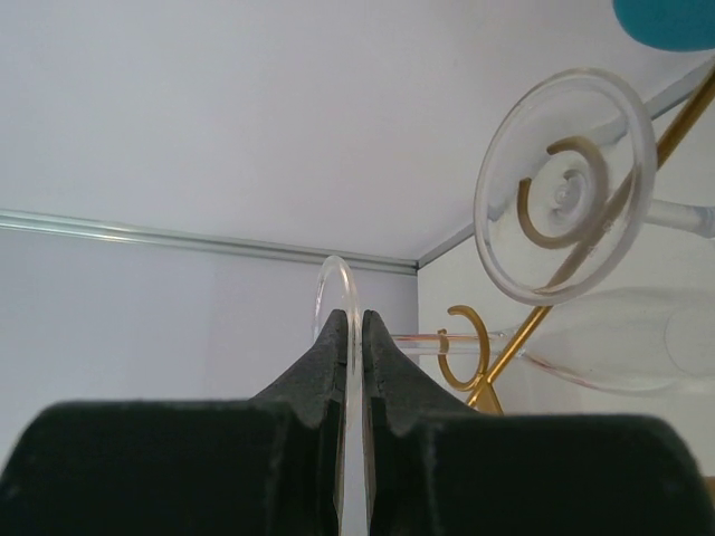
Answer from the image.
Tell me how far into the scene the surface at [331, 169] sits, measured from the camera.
64.2 cm.
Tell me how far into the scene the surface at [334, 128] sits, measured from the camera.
55.0 cm.
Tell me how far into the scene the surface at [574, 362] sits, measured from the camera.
53.8 cm.
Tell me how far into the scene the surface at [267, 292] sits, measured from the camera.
94.0 cm.
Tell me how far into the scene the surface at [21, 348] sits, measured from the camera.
77.0 cm.
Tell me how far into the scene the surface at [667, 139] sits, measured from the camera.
10.3 cm.
